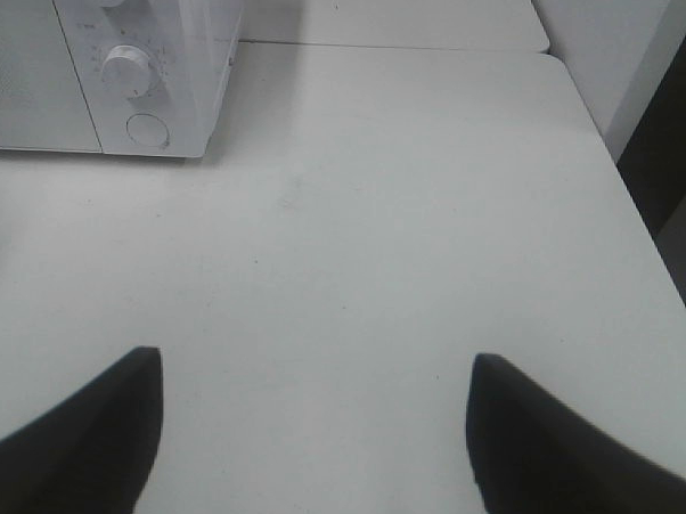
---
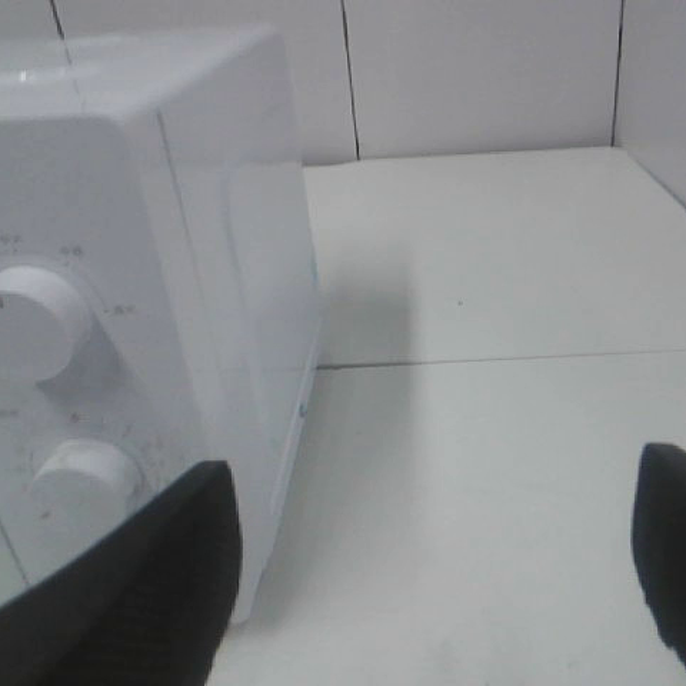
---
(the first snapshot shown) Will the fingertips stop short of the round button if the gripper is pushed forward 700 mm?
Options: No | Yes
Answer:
No
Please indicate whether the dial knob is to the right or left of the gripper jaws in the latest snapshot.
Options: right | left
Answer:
left
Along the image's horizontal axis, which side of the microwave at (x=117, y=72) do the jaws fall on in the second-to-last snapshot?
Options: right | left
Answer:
right
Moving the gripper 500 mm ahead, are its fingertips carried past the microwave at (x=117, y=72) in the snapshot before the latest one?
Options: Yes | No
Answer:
Yes
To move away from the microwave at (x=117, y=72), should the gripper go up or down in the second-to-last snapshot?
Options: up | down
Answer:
down
